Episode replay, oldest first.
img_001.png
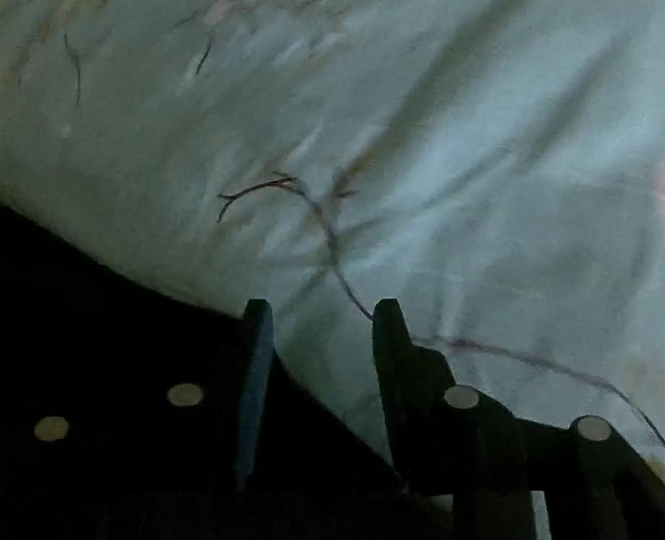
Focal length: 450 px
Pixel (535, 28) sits 17.2 cm from the camera.
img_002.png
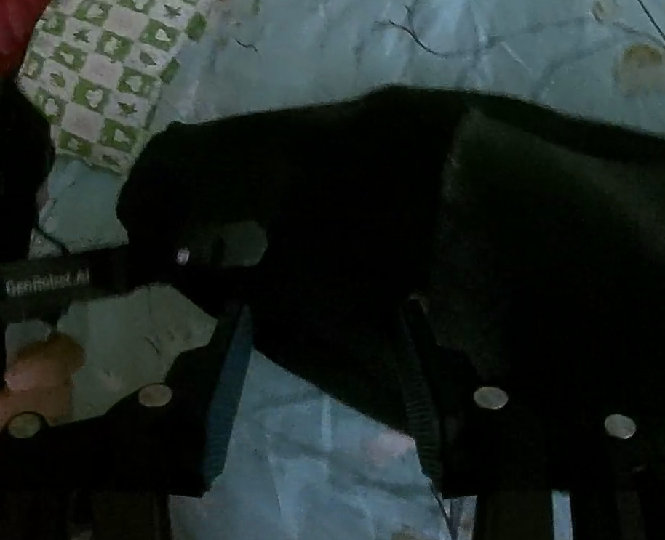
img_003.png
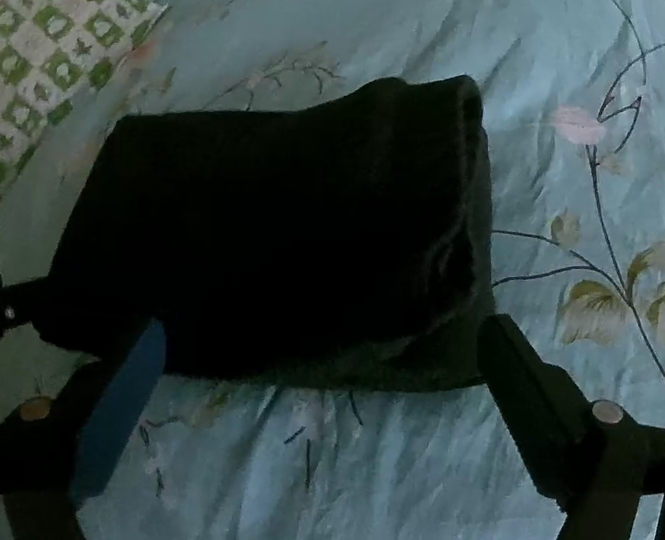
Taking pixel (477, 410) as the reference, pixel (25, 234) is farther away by 16.1 cm.
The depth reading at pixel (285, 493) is 18.0 cm.
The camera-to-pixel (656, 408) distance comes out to 14.3 cm.
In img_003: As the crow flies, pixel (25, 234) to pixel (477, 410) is 38.0 cm.
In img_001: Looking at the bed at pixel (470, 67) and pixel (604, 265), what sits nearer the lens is pixel (604, 265).
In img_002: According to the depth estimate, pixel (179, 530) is 24.7 cm from the camera.
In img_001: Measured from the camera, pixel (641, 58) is 15.6 cm away.
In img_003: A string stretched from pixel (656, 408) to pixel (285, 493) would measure 16.0 cm.
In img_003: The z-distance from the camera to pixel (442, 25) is 27.4 cm.
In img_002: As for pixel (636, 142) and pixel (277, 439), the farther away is pixel (277, 439).
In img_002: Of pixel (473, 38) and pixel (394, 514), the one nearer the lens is pixel (394, 514).
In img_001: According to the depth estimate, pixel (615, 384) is 14.0 cm from the camera.
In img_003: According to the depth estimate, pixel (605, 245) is 18.1 cm from the camera.
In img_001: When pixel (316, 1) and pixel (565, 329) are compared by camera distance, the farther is pixel (316, 1).
